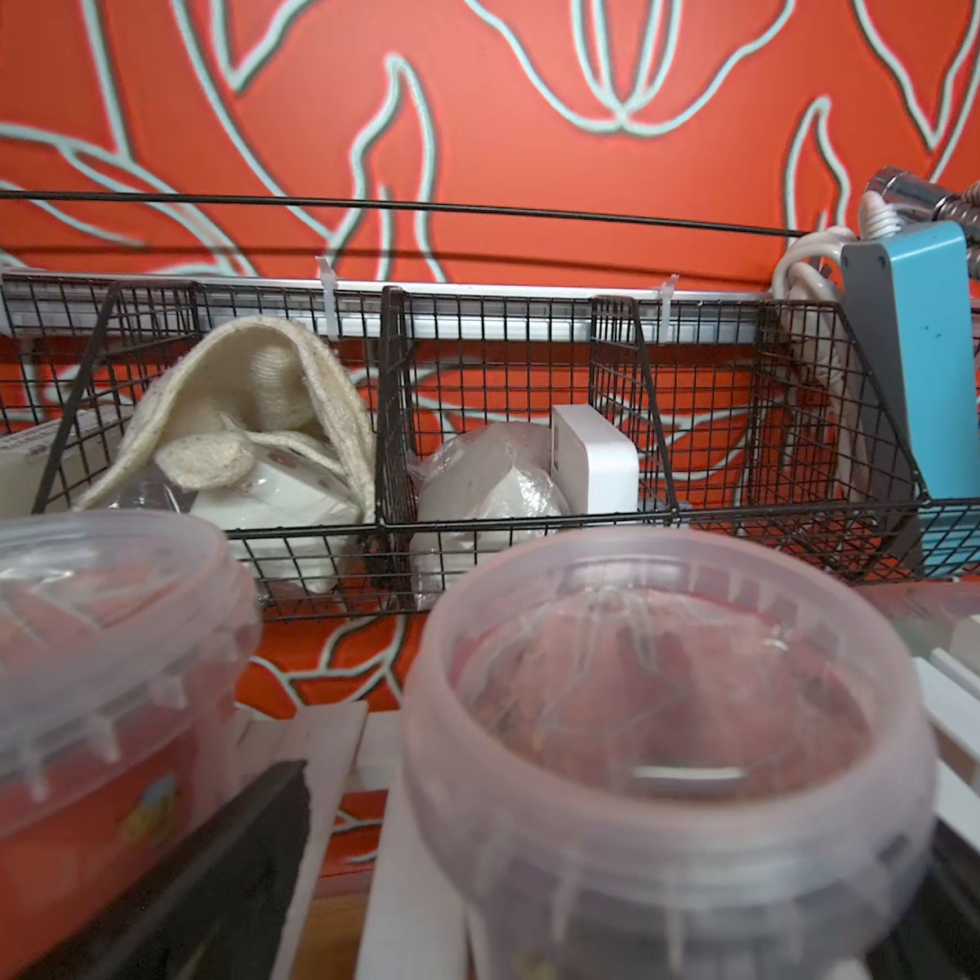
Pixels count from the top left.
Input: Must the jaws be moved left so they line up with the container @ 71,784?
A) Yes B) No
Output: A
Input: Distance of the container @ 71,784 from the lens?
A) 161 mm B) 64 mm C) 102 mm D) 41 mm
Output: B
